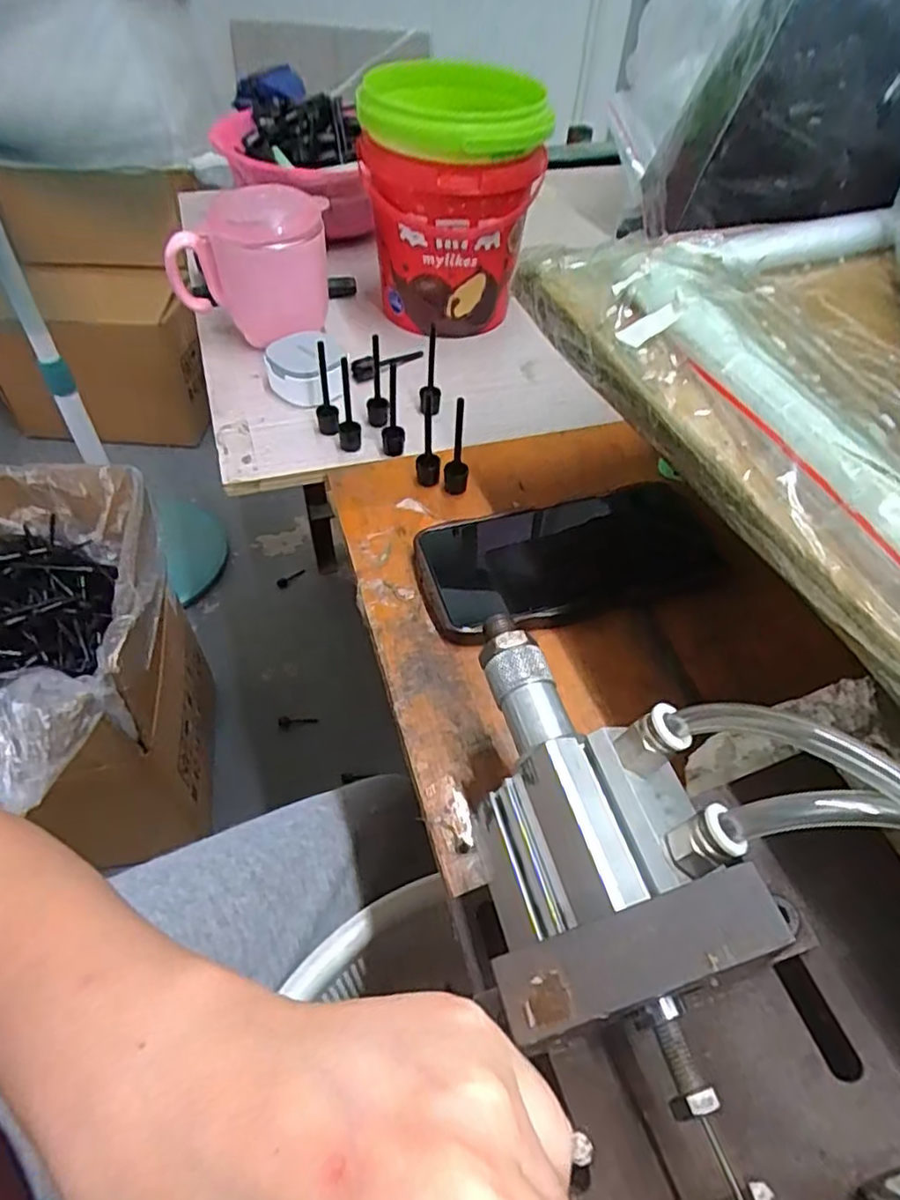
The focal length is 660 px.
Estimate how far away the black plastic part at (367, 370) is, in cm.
50.5
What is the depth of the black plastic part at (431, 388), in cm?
45.1
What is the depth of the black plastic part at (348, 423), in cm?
42.1
